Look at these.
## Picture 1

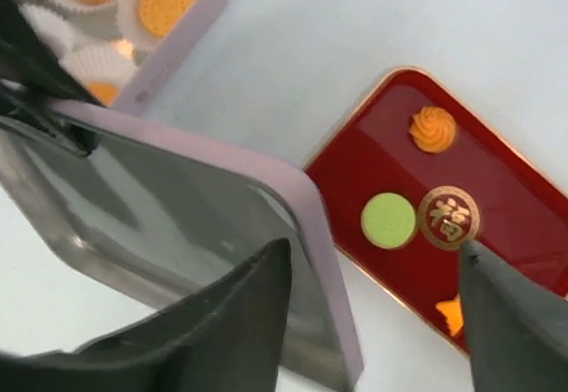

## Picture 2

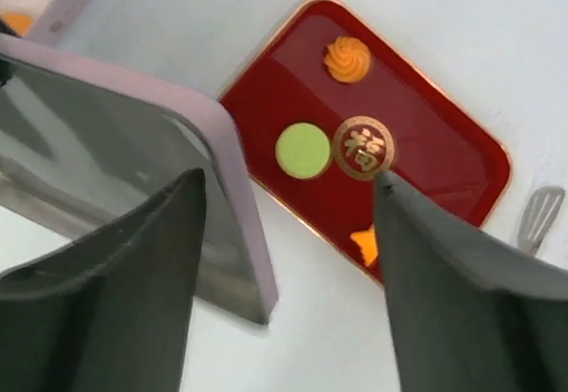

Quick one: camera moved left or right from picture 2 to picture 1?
Left
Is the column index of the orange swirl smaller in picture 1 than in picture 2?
No
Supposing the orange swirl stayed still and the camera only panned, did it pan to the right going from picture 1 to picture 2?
Yes
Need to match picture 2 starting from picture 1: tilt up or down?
Down
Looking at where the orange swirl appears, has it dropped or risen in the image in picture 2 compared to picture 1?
Risen
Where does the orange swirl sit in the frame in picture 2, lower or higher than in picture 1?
Higher
